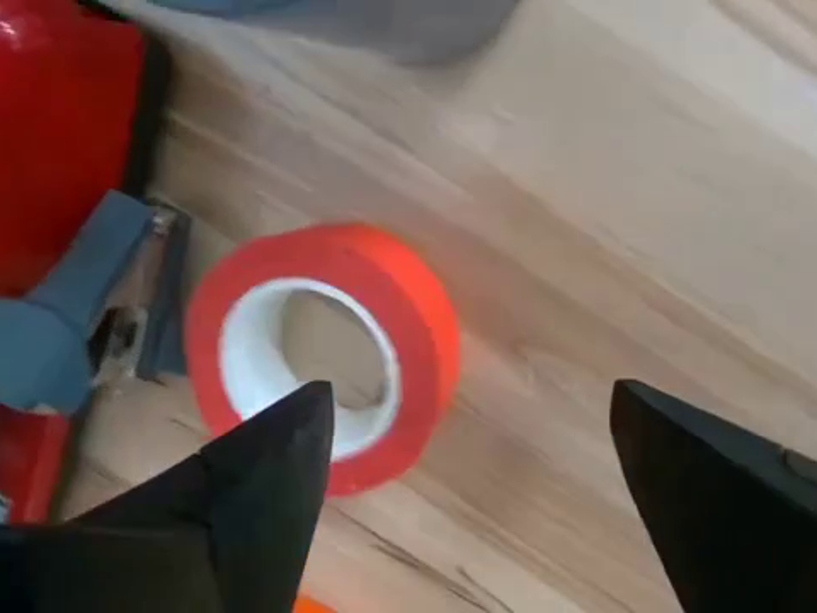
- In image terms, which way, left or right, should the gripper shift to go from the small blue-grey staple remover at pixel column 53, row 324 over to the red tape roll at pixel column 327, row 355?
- Right
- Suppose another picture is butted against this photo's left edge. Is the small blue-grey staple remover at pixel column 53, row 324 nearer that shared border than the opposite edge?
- Yes
